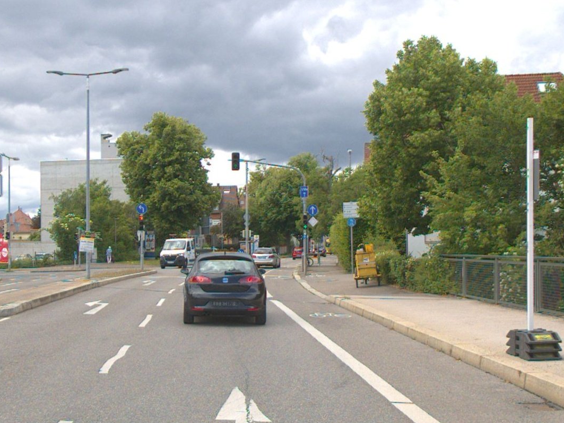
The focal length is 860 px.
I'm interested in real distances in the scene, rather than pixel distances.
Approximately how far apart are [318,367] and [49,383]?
375cm

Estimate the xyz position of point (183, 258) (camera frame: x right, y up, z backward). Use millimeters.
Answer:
(-7579, -3427, -65534)

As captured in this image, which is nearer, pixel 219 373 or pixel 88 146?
pixel 219 373

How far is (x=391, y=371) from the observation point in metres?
11.4

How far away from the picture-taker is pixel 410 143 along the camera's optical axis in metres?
27.3

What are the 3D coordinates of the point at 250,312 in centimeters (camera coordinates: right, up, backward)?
(-60, -184, -1636)

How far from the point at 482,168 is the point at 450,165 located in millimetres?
2718

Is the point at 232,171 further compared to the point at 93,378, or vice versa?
the point at 232,171

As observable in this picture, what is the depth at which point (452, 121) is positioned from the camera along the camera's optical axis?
89.6ft

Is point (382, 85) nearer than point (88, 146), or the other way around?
point (382, 85)

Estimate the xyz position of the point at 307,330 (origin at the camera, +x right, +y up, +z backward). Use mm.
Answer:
(500, -2206, -16569)

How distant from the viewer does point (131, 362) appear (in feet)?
38.3

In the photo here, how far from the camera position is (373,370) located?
11333 mm

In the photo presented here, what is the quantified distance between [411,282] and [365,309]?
330 inches

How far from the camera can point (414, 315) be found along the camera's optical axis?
18.3 m

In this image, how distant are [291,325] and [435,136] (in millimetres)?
11238

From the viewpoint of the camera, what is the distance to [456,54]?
30551mm

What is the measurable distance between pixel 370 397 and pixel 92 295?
19.5 meters

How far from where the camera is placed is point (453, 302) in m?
21.6

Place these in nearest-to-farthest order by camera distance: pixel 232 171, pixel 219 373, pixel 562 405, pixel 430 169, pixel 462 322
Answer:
pixel 562 405 → pixel 219 373 → pixel 462 322 → pixel 430 169 → pixel 232 171

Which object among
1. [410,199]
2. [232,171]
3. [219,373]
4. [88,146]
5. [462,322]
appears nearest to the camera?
[219,373]

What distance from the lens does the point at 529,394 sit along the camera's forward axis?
972 centimetres

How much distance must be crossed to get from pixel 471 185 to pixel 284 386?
15515 millimetres
